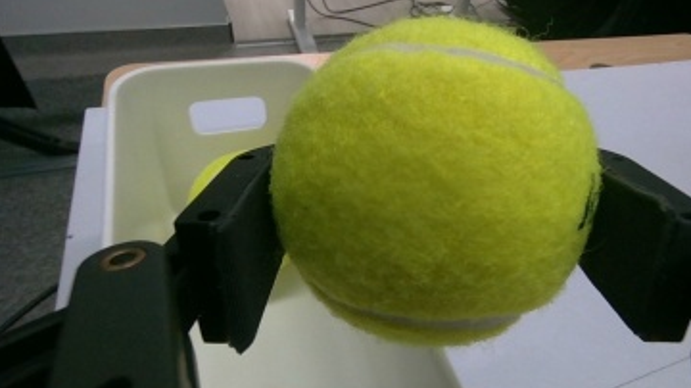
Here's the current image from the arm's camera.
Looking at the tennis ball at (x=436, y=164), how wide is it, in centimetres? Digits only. 6.7
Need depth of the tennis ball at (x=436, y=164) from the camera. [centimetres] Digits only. 7.3
